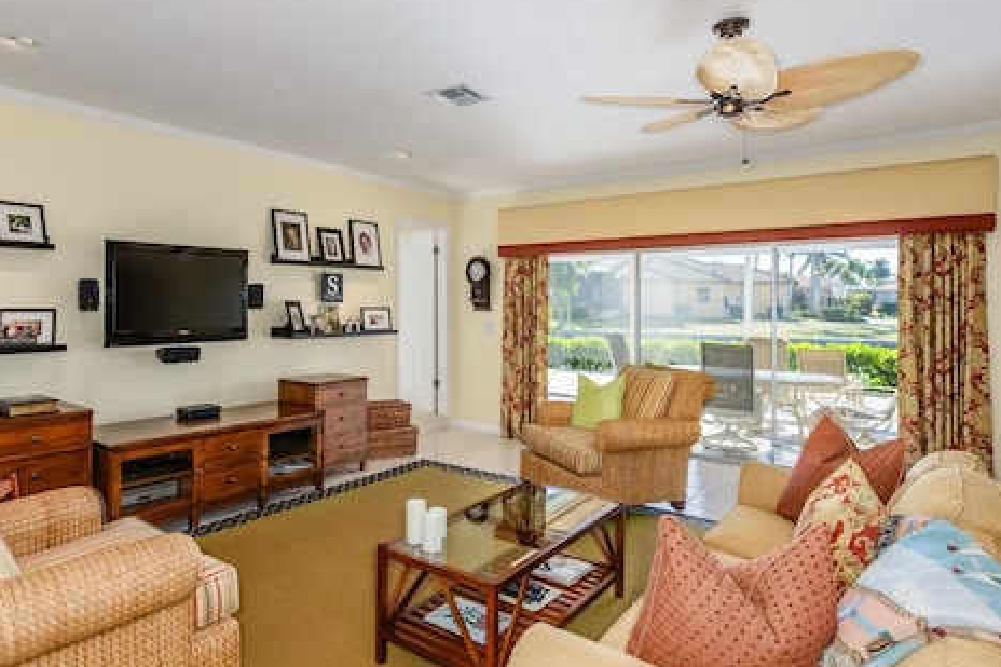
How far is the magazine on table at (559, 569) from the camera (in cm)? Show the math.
Endpoints: (531, 572), (594, 567)
Actual size ≈ 27.8 cm
Size in pixels = √((594 − 531)² + (572 − 567)²) = 63 px
Focal length ≈ 630 px
Depth = focal length × actual size ÷ size in pixels = 630 × 27.8 ÷ 63 = 278.0 cm
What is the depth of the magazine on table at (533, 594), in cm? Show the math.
Endpoints: (499, 597), (561, 590)
Actual size ≈ 25.1 cm
Size in pixels = √((561 − 499)² + (597 − 590)²) = 62 px
Depth = focal length × actual size ÷ size in pixels = 630 × 25.1 ÷ 62 = 255.0 cm
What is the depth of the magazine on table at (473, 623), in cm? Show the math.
Endpoints: (434, 607), (504, 632)
Actual size ≈ 29.3 cm
Size in pixels = √((504 − 434)² + (632 − 607)²) = 74 px
Depth = focal length × actual size ÷ size in pixels = 630 × 29.3 ÷ 74 = 249.4 cm
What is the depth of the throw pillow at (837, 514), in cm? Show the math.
Endpoints: (812, 491), (872, 560)
Actual size ≈ 25.4 cm
Size in pixels = √((872 − 812)² + (560 − 491)²) = 91 px
Depth = focal length × actual size ÷ size in pixels = 630 × 25.4 ÷ 91 = 175.8 cm
